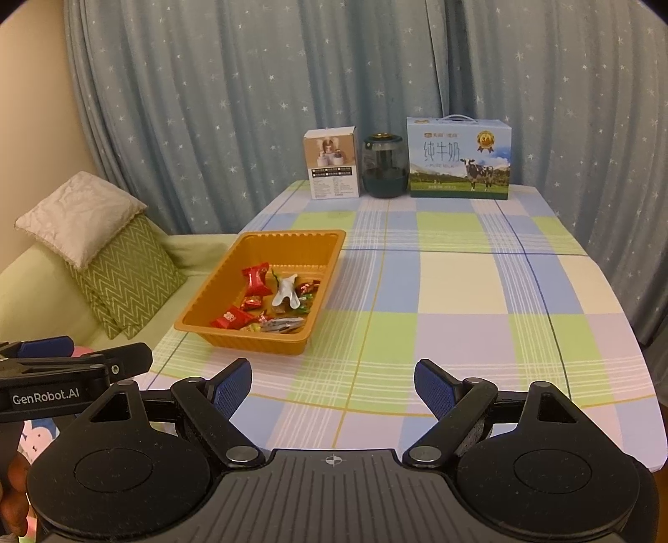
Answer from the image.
Operator: Which sits further from the lens, point 453,391 or point 461,36? Answer in JSON.
Robot: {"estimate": "point 461,36"}
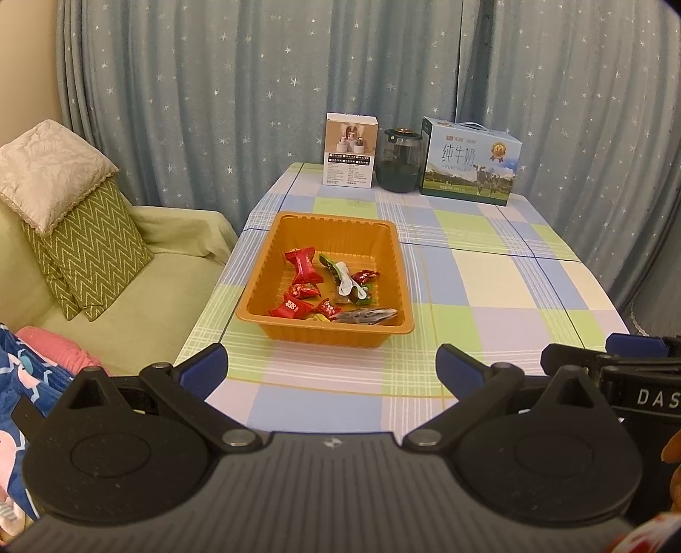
Operator: Which sits further from the lens, point 446,183 or point 442,453? Answer in JSON.
Robot: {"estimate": "point 446,183"}
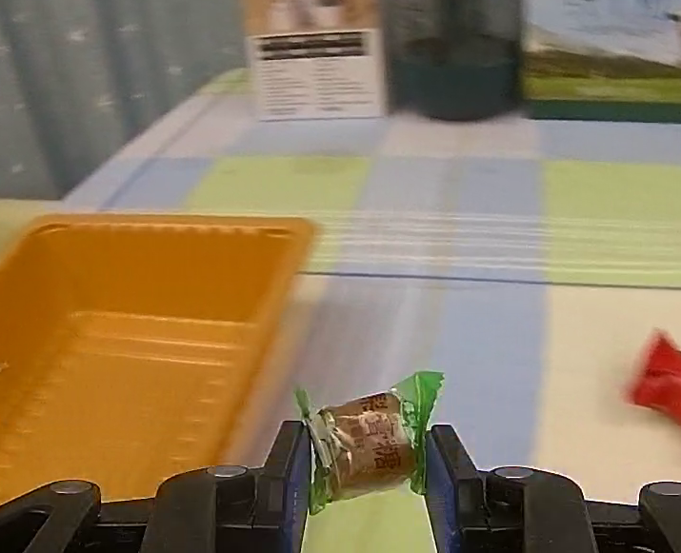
Operator: Which sits further from the lens, point 324,338 or point 598,444? Answer in JSON.
Robot: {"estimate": "point 324,338"}
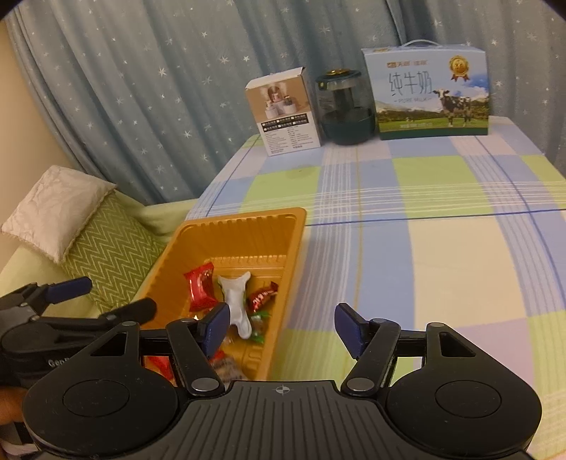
Operator: Which sits further from the lens, point 120,240 or point 178,79? Answer in JSON.
Robot: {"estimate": "point 120,240"}
